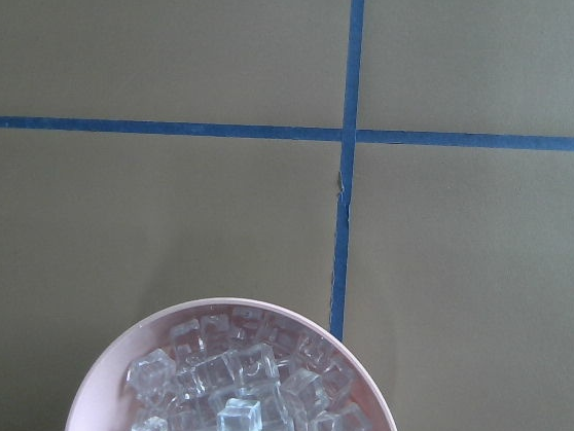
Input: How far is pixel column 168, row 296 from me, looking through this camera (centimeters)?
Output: ~38.6 cm
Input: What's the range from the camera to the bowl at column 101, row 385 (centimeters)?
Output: ~30.6 cm
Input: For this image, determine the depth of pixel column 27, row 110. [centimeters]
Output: ~40.6 cm
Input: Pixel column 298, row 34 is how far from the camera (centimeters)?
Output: ~37.6 cm
